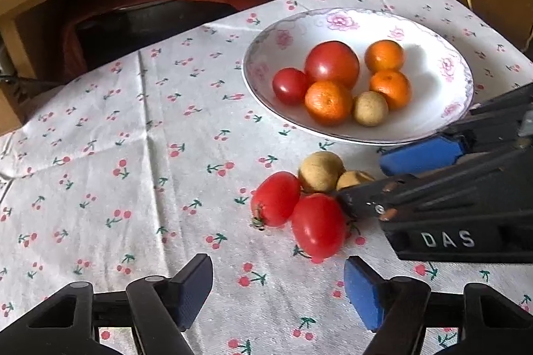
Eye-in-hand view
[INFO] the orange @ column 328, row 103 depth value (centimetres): 22.3
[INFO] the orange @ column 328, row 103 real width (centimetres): 3.3
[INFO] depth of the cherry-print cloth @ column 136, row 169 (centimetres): 23.9
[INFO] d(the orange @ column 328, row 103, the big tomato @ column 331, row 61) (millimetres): 38
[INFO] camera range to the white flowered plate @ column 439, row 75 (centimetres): 26.3
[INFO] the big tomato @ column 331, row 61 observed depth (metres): 0.238
